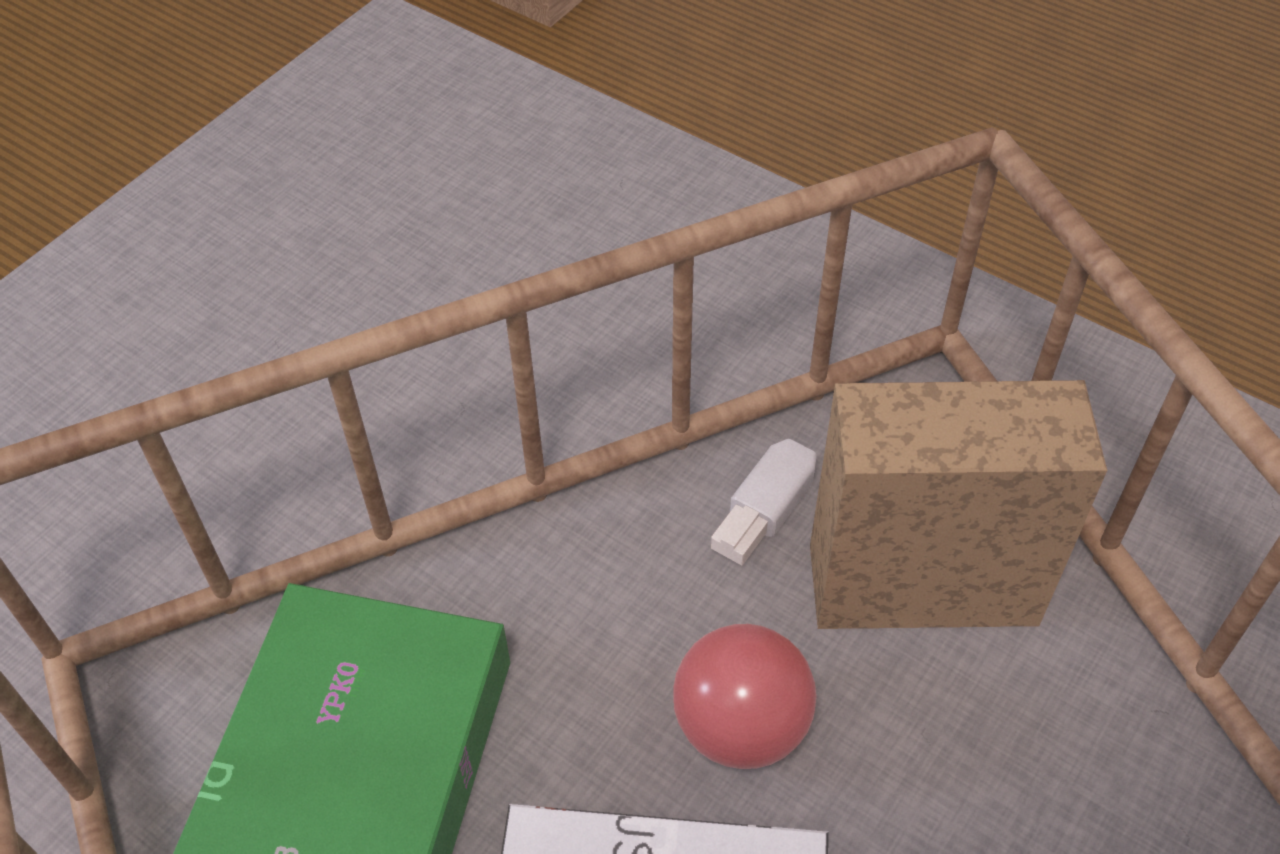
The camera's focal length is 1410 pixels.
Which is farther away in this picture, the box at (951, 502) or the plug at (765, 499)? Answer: plug
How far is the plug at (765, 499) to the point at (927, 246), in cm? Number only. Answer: 13.9
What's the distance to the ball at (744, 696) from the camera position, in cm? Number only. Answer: 37.5
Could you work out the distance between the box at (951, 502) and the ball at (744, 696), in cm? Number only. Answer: 7.5
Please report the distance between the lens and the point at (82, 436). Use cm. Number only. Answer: 35.4
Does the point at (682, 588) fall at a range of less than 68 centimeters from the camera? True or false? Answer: True.
